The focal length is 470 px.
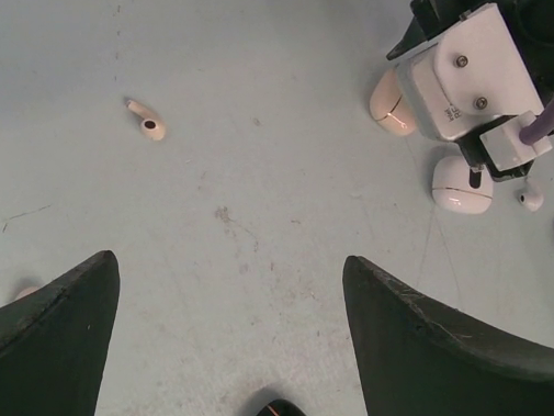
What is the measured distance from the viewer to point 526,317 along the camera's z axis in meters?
0.441

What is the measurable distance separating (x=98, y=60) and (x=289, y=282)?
0.655 feet

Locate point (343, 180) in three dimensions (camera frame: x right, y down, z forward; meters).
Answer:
(0.050, -0.021, 0.367)

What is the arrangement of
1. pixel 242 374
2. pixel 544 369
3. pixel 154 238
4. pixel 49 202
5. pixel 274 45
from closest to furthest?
1. pixel 544 369
2. pixel 49 202
3. pixel 154 238
4. pixel 242 374
5. pixel 274 45

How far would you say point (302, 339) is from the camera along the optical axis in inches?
13.63

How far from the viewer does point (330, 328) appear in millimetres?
357

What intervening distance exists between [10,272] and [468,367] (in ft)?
0.887

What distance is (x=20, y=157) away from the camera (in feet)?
0.892

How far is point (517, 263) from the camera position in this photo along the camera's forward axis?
0.439 m

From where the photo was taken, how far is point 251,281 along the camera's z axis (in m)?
0.332

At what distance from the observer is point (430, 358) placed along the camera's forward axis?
0.086 metres

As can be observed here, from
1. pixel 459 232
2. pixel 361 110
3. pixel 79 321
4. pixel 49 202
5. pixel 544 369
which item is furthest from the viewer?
pixel 459 232

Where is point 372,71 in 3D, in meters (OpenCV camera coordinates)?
(0.074, -0.108, 0.382)

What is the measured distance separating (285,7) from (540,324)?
0.357 meters

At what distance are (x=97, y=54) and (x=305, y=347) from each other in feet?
0.815

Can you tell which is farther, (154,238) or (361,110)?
(361,110)

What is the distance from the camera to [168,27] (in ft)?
1.031

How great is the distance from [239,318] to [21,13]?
24.2 centimetres

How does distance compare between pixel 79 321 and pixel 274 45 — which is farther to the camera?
pixel 274 45

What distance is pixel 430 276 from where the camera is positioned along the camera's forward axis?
39.8 centimetres

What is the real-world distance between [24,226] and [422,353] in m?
0.256

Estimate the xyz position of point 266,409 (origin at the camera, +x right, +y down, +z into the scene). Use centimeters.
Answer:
(-0.8, 13.7, 32.0)

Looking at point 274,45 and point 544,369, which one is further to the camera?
point 274,45
